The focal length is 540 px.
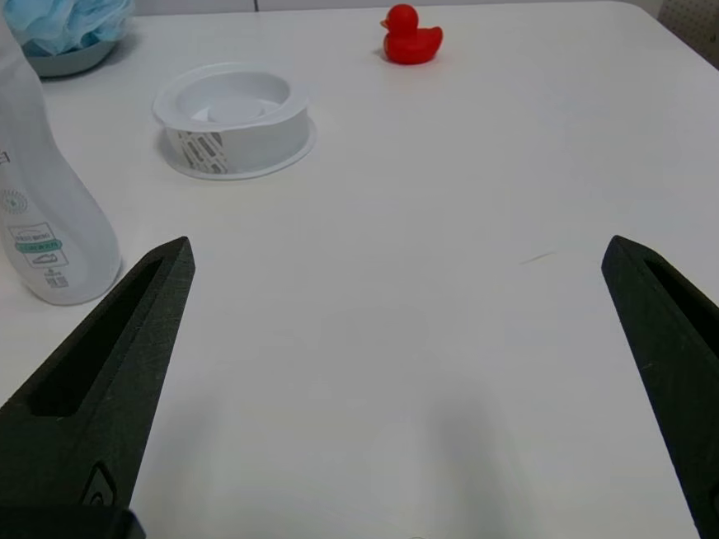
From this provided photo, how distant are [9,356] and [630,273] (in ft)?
0.894

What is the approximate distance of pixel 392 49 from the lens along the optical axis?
0.487 metres

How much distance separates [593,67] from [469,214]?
0.257 meters

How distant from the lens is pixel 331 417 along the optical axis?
229 millimetres

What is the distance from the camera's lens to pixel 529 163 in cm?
37.1

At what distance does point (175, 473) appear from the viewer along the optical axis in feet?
0.692

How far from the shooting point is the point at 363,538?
0.192 metres

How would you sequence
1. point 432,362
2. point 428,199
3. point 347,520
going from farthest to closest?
point 428,199, point 432,362, point 347,520

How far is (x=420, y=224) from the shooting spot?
1.065 ft

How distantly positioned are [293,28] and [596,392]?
49.0 centimetres

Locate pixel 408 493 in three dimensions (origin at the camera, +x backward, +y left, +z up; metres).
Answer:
(-0.204, -0.019, -0.086)

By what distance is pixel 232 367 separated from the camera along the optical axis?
249 mm

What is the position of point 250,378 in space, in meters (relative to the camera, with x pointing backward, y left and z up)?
(-0.244, 0.050, -0.050)

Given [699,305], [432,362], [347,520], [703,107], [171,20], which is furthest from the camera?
[171,20]

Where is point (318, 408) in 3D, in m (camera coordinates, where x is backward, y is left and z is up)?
(-0.232, 0.018, -0.061)

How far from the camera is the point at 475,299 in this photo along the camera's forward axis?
0.279 metres

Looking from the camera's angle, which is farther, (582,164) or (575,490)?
(582,164)

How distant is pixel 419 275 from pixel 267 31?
395 millimetres

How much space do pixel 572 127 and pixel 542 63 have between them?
0.390ft

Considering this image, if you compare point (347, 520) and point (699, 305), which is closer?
point (699, 305)

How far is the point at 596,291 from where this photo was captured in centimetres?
28.1

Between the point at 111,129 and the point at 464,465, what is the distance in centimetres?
36.8

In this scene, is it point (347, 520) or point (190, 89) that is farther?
point (190, 89)
